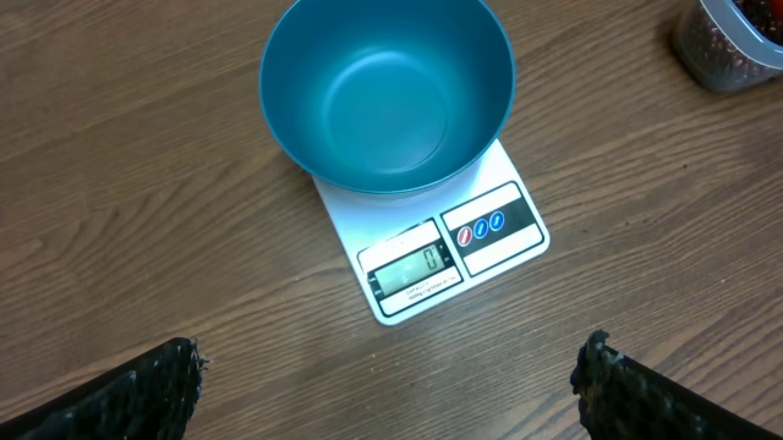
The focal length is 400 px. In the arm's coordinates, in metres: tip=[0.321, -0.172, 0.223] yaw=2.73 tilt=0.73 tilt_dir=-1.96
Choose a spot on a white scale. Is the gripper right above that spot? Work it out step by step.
White scale: pixel (433, 240)
Spot straight below the gripper: (398, 341)
Error right in the image ≈ 0.028 m
Error up in the image ≈ 0.076 m
Image right, in the arm's axes = (cos(yaw), sin(yaw)) = (cos(2.73), sin(2.73)) = (-0.916, 0.400)
Image up, in the arm's axes = (-sin(yaw), cos(yaw)) = (-0.400, -0.916)
Move = error right × image right + error up × image up = 0.028 × (-0.916, 0.400) + 0.076 × (-0.400, -0.916) = (-0.056, -0.058) m
Goal = tip + move = (0.321, -0.172) + (-0.056, -0.058) = (0.265, -0.230) m
Distance to move = √((-0.056)² + (-0.058)²) = 0.081 m
Lined up (within 0.02 m)? 0.081 ≥ 0.02, so no
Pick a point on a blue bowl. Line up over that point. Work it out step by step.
Blue bowl: pixel (387, 81)
Spot straight below the gripper: (398, 341)
Error right in the image ≈ -0.010 m
Error up in the image ≈ 0.204 m
Image right, in the arm's axes = (cos(yaw), sin(yaw)) = (cos(2.73), sin(2.73)) = (-0.916, 0.400)
Image up, in the arm's axes = (-sin(yaw), cos(yaw)) = (-0.400, -0.916)
Move = error right × image right + error up × image up = -0.010 × (-0.916, 0.400) + 0.204 × (-0.400, -0.916) = (-0.072, -0.191) m
Goal = tip + move = (0.321, -0.172) + (-0.072, -0.191) = (0.249, -0.363) m
Distance to move = √((-0.072)² + (-0.191)²) = 0.204 m
Lined up before the move (within 0.02 m)? 0.204 ≥ 0.02, so no
